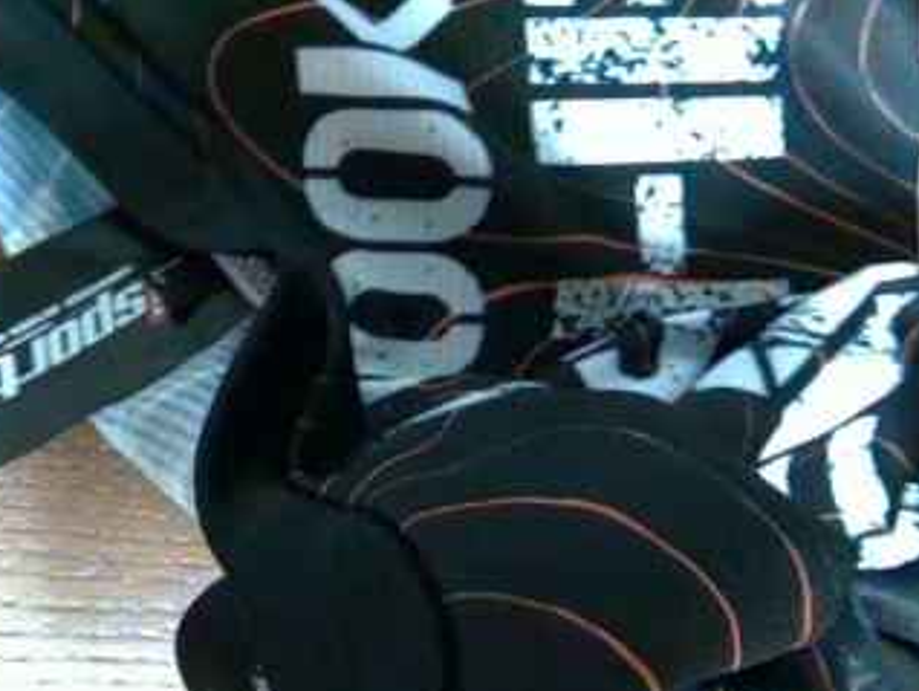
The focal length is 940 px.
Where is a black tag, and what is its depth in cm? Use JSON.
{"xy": [27, 368], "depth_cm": 14.0}
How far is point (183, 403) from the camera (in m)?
0.14
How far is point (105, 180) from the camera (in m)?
0.14
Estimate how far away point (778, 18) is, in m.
0.15
